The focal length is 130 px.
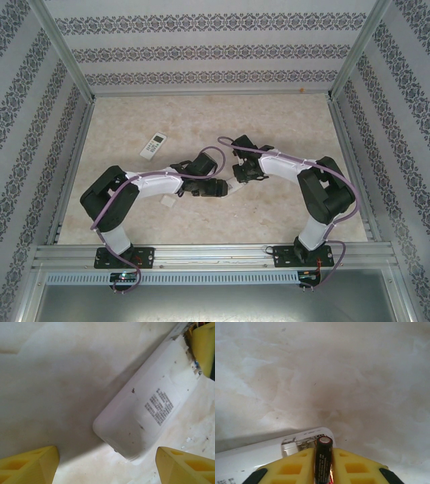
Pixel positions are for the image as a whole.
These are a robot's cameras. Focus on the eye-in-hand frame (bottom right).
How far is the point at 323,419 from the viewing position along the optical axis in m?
0.101

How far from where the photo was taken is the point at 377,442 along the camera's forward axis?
103mm

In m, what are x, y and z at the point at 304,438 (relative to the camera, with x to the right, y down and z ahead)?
(-0.014, 0.026, 0.102)

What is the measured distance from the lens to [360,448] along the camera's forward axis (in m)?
0.104

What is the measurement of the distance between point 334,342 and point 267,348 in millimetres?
48

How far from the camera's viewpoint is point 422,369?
9.3cm

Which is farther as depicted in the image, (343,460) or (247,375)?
(247,375)

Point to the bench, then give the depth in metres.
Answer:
(332, 372), 0.095 metres

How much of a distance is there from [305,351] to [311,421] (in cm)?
5.2

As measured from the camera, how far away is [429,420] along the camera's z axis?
3.89 inches

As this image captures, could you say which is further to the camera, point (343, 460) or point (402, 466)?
point (402, 466)

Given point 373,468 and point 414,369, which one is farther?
point 414,369

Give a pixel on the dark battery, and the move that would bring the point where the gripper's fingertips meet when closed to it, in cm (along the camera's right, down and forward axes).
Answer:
(323, 457), offset (0.0, -0.4, -1.5)

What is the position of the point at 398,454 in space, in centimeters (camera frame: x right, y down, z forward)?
(6.0, 3.9, 10.4)

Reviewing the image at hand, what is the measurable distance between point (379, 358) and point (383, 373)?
0.035 ft

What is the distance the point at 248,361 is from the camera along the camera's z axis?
0.095 meters

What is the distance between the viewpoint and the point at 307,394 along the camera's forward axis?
0.098 meters

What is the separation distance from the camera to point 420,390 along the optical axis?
0.095 metres

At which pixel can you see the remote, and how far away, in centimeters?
(255, 457), 9.0 centimeters

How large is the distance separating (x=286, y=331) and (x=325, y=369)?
3.8 cm
